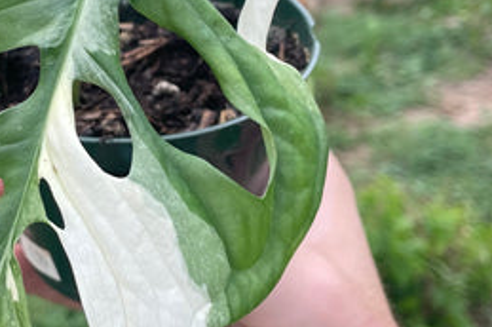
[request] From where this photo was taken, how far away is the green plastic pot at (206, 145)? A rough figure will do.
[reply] 417 mm
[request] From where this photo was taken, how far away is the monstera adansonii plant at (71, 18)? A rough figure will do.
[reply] 379 mm
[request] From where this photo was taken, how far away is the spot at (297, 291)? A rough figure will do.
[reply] 496 mm
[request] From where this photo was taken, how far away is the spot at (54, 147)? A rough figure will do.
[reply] 370 mm
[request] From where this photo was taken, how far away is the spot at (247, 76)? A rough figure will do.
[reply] 368 mm
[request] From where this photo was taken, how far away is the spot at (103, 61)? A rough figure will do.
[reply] 376 mm
